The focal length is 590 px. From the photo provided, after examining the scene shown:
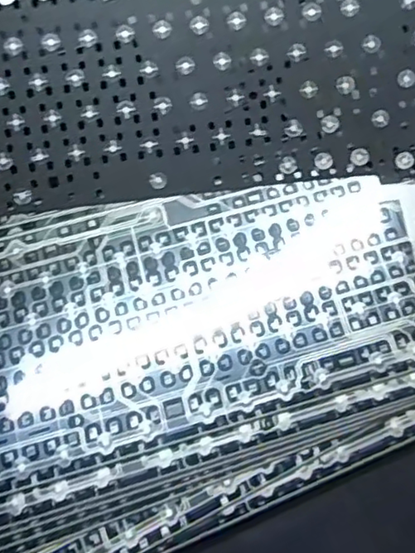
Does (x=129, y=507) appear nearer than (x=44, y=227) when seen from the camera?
Yes

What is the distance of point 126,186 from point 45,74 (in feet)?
0.231

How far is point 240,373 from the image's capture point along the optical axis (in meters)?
0.289

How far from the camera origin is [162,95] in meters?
0.294

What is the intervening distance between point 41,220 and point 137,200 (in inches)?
2.01

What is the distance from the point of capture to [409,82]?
28.5 cm

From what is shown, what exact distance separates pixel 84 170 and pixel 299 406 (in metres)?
0.159

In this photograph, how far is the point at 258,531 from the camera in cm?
30.2

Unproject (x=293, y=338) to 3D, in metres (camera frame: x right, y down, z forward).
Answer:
(0.042, 0.029, 0.292)

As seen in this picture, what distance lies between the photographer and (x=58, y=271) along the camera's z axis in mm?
302

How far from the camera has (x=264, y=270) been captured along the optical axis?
30.0cm

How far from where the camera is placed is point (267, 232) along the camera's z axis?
303 mm

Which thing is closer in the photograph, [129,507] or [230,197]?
[129,507]

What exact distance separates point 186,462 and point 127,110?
0.172 metres

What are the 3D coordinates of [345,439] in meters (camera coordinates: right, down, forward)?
(0.064, 0.074, 0.285)

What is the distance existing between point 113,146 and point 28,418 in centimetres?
13.7

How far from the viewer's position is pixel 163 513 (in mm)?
278

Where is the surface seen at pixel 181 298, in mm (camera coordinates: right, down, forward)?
(-12, 10, 298)

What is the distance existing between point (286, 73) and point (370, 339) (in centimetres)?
13.9

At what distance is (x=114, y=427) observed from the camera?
0.284 metres
